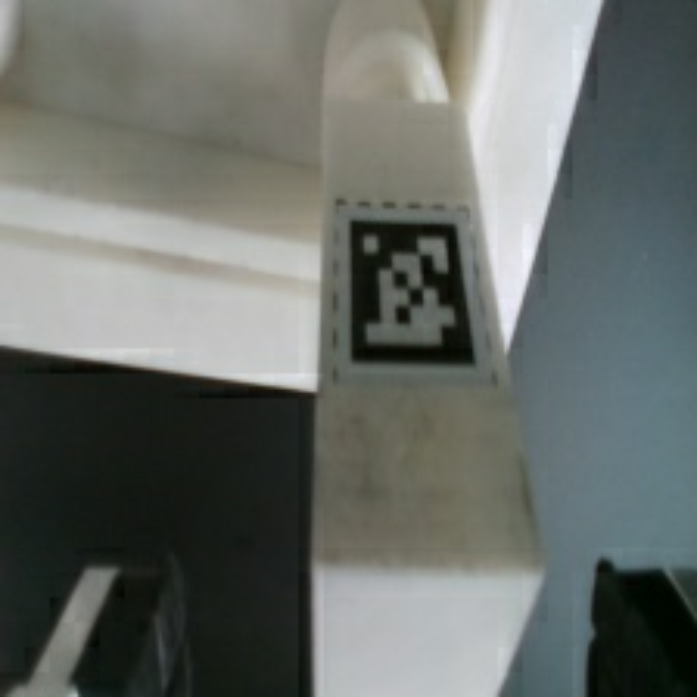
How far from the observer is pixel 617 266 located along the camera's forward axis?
0.179 m

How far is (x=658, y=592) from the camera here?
0.243 ft

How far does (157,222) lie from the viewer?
131 mm

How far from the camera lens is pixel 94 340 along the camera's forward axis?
142 mm

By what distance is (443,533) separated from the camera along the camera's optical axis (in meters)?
0.067

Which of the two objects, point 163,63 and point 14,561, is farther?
point 14,561

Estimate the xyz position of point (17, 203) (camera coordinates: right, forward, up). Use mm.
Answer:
(-86, 126, 20)

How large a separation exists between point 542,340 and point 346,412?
136mm

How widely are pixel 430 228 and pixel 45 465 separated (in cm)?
17.4

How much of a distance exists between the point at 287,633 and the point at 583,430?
0.147 meters

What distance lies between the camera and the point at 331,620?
2.69 inches

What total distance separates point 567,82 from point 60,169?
0.432 ft

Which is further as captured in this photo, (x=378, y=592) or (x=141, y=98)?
(x=141, y=98)

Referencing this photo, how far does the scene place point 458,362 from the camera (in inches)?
3.14

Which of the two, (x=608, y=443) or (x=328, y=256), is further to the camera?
(x=608, y=443)

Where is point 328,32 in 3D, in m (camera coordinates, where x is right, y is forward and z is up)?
(-0.007, 0.140, 0.050)

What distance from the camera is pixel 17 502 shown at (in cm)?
20.0
